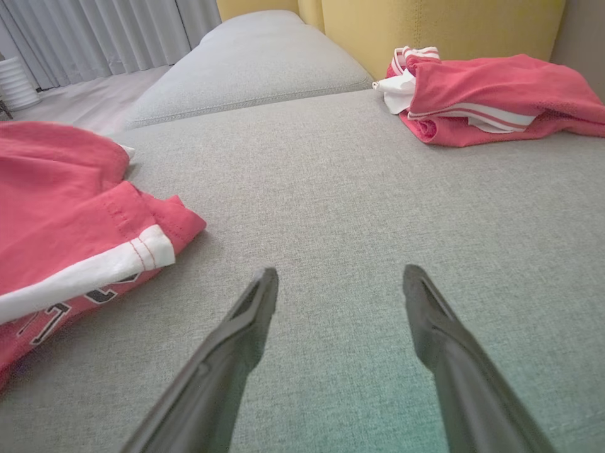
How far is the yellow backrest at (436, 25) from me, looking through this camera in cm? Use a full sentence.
Looking through the camera, the yellow backrest at (436, 25) is about 53.7 centimeters away.
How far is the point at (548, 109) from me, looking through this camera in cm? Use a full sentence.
Looking through the camera, the point at (548, 109) is about 26.5 centimeters away.
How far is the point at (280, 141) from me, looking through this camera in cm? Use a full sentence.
Looking through the camera, the point at (280, 141) is about 31.5 centimeters away.
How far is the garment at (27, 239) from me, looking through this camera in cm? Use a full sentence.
Looking through the camera, the garment at (27, 239) is about 18.2 centimeters away.
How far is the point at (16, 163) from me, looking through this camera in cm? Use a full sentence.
Looking through the camera, the point at (16, 163) is about 22.5 centimeters away.
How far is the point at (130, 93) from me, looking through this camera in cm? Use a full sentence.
Looking through the camera, the point at (130, 93) is about 263.7 centimeters away.
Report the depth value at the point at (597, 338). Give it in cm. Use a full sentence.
From the lens, the point at (597, 338) is about 13.3 centimeters away.
